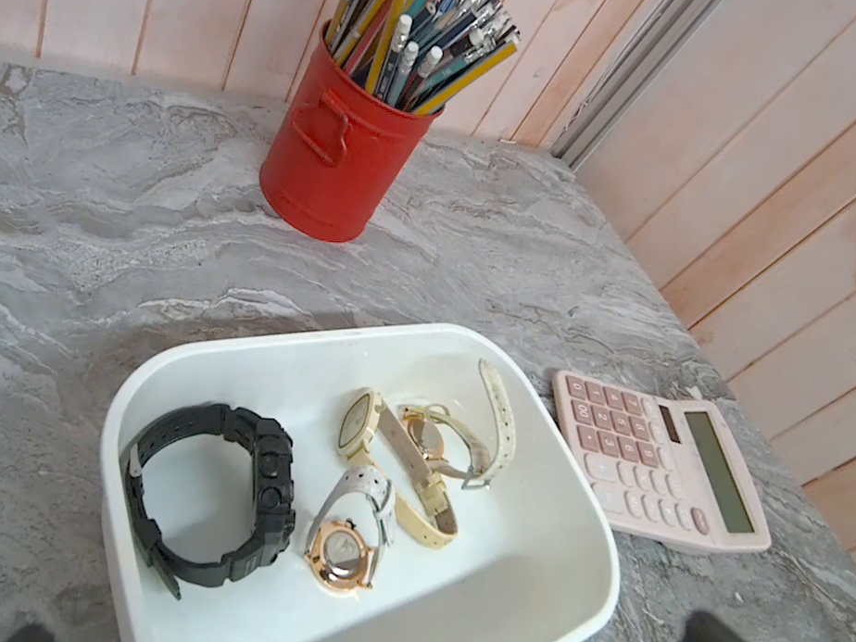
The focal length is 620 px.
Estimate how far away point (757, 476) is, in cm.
55.3
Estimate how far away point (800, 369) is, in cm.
63.8
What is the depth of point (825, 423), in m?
0.622
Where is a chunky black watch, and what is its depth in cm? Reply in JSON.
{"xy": [245, 428], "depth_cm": 29.2}
